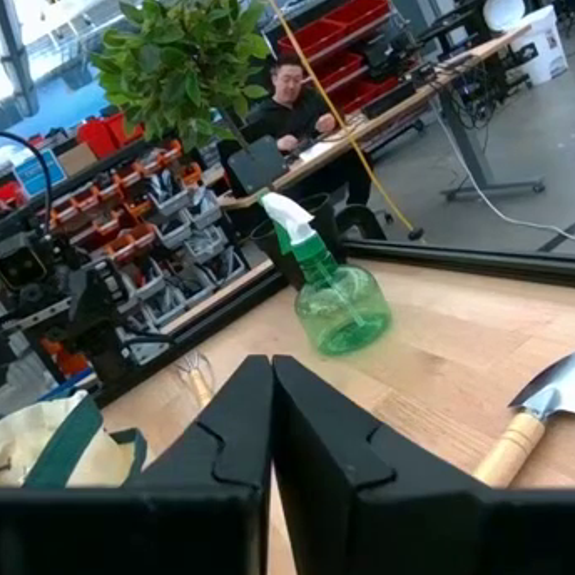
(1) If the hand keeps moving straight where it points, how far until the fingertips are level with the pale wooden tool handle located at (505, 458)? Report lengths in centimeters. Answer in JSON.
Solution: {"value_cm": 15.1}
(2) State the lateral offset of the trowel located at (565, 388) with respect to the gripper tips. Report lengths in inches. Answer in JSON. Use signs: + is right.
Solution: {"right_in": 8.0}
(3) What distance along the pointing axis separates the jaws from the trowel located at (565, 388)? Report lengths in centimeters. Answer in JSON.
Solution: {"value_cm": 19.0}
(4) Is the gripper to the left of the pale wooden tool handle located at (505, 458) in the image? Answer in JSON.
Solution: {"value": true}
